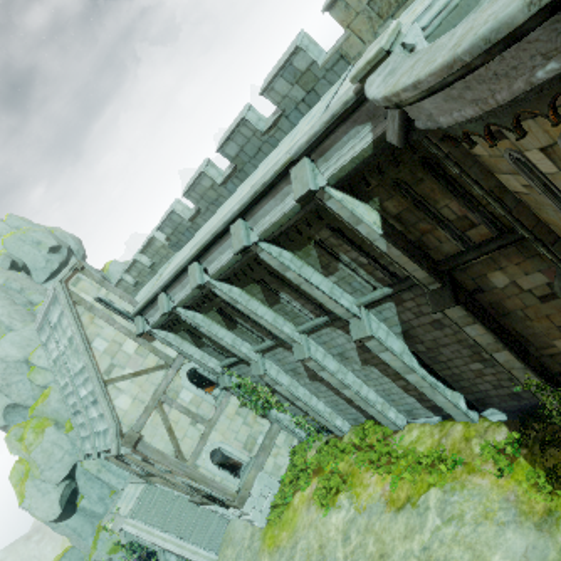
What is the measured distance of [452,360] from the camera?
15.7 meters

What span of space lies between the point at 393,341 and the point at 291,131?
23.5 feet

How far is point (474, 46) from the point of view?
17.0ft

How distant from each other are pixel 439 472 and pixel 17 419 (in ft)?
105

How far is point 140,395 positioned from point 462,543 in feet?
49.2

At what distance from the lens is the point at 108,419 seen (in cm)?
2325

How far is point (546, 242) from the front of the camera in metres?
8.51

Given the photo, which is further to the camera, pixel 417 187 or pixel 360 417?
pixel 360 417

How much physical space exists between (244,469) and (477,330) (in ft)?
51.9

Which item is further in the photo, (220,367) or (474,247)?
(220,367)

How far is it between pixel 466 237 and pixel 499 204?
367 cm

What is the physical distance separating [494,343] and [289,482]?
14641 millimetres

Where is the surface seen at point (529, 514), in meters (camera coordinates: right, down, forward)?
(6.55, 6.12, 13.36)

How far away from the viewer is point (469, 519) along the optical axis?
48.1 feet

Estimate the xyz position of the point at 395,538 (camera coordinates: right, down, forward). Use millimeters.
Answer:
(3674, 8080, 16557)

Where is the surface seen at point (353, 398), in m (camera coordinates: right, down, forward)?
(2.82, 4.42, 19.93)

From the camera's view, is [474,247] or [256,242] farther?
[256,242]

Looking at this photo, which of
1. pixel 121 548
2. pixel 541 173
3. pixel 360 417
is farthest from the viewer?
pixel 121 548

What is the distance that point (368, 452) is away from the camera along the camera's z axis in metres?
20.5

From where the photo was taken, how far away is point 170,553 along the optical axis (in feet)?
101

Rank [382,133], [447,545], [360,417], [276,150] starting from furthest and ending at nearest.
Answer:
[360,417] > [276,150] > [447,545] > [382,133]

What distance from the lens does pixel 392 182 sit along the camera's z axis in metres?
11.6

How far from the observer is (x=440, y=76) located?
19.1 ft
